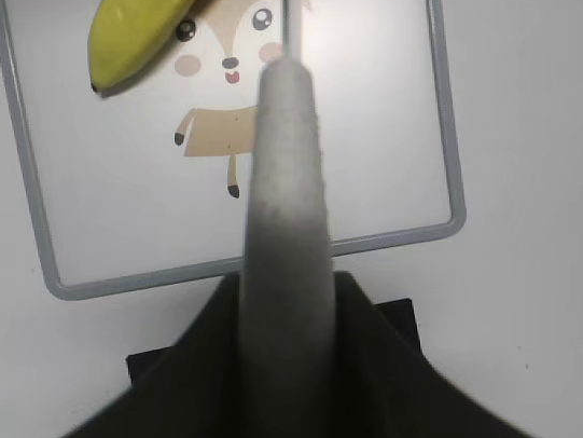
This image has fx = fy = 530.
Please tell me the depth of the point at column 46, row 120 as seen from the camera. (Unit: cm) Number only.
27.2
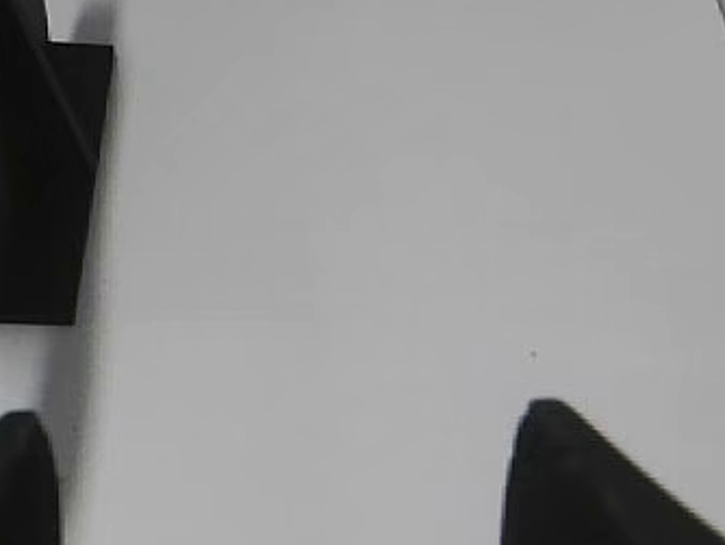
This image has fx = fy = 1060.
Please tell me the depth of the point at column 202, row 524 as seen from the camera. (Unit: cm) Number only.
36.0
